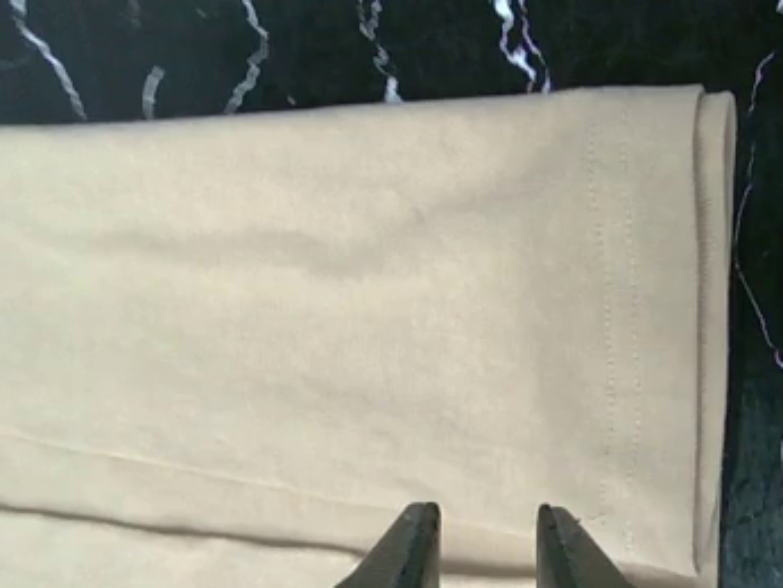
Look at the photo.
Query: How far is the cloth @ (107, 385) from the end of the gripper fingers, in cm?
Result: 17.7 cm
